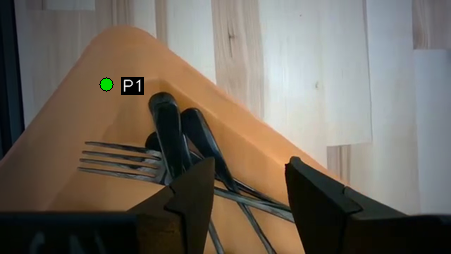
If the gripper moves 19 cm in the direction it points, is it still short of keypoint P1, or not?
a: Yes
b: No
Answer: b
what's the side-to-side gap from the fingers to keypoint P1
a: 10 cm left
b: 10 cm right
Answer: a
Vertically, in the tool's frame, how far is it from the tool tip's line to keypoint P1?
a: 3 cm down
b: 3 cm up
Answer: b
